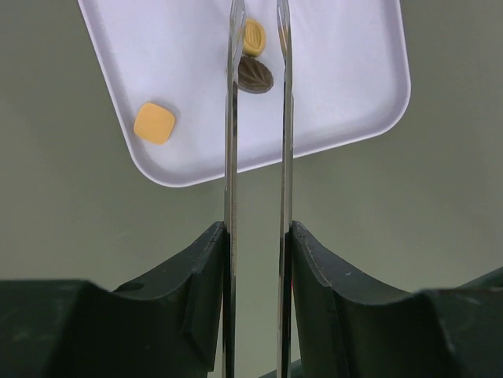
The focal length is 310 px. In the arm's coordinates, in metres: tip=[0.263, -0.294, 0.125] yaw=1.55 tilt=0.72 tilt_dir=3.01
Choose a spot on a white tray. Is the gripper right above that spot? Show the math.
White tray: at (161, 49)
Going straight down, the gripper lands at: (246, 192)
Gap right in the image ≈ -0.061 m
Gap up in the image ≈ 0.110 m
Image right, in the arm's axes = (cos(yaw), sin(yaw)) = (cos(1.55), sin(1.55)) = (0.021, 1.000)
Image up, in the arm's axes = (-sin(yaw), cos(yaw)) = (-1.000, 0.021)
Move = gap right · image right + gap up · image up = -0.061 · (0.021, 1.000) + 0.110 · (-1.000, 0.021) = (-0.111, -0.059) m
New position = tip + move = (0.263, -0.294) + (-0.111, -0.059) = (0.152, -0.353) m
Length of the move = √((-0.111)² + (-0.059)²) = 0.126 m
Lined up (within 0.02 m)? 0.126 ≥ 0.02, so no
